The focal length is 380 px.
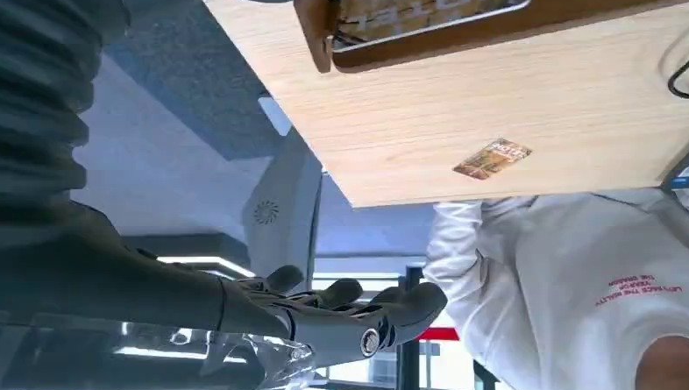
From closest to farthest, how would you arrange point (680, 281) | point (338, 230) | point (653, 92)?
point (653, 92), point (680, 281), point (338, 230)

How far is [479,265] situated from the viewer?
2.679 ft

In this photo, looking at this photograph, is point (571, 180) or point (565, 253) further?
point (565, 253)

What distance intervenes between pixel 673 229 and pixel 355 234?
2350 mm

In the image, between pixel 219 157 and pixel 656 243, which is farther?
pixel 219 157

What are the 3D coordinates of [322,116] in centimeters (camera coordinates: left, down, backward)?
(2.4, -8.5, -41.2)

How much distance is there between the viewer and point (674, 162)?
449 mm

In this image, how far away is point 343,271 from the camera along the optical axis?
3634 mm

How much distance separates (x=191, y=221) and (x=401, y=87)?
9.590ft

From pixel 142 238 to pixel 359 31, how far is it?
3.715m

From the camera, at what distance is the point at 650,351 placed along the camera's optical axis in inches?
23.87

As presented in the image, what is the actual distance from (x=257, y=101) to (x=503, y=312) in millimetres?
1241

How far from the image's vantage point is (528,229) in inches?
32.79

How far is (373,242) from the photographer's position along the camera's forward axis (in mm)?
3116

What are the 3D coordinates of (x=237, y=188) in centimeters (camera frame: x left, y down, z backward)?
(67.3, -3.8, -237.3)

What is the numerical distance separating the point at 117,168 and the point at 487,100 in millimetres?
2368

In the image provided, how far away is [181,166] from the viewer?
215.8 centimetres

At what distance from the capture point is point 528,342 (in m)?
0.730

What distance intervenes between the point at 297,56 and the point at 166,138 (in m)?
1.776

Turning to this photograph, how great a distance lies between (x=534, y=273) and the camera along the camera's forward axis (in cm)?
77.3

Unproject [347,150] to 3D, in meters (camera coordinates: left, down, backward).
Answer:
(-0.004, -0.056, -0.473)

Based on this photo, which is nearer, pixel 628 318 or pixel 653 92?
pixel 653 92

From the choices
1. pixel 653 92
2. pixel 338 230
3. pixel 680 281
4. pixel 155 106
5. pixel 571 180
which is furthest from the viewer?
pixel 338 230
